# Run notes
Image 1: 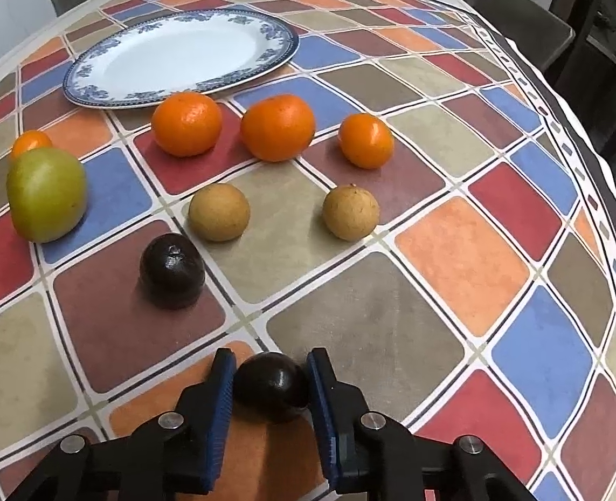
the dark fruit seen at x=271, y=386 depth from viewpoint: 9.9 cm
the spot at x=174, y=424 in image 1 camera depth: 6.9 cm
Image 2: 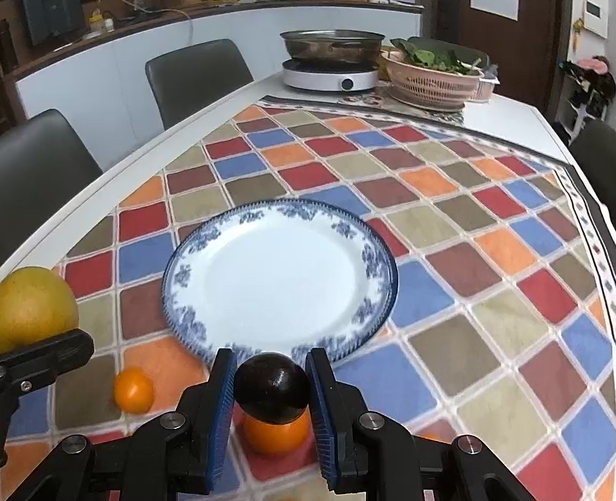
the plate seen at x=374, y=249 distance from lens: 32.2 cm
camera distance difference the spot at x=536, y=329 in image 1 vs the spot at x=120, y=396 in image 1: 3.9 cm
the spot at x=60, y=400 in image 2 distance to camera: 20.3 cm
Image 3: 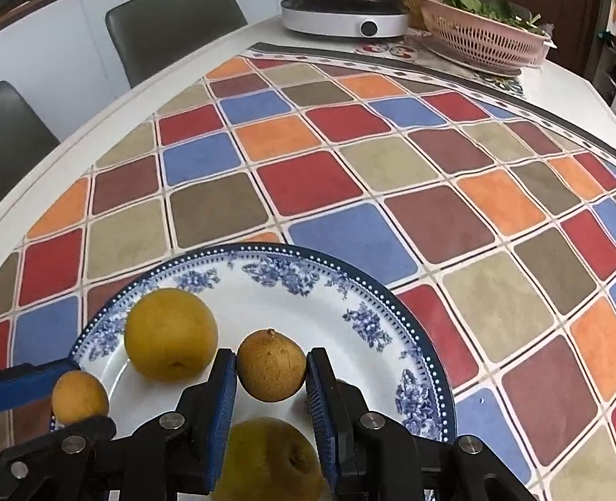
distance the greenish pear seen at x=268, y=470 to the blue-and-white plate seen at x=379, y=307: 10.5 cm
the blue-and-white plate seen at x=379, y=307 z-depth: 17.7 cm
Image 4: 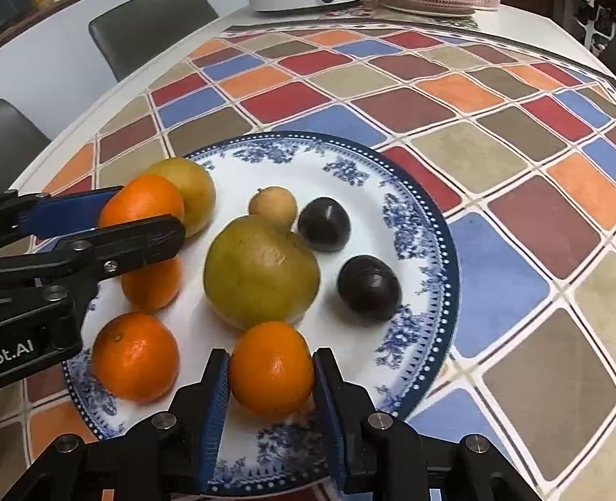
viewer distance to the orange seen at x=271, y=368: 10.2 cm
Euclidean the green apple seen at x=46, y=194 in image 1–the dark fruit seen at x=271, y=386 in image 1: 12.6 cm
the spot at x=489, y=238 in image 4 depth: 16.6 cm
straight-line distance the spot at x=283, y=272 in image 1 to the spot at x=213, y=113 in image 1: 9.5 cm
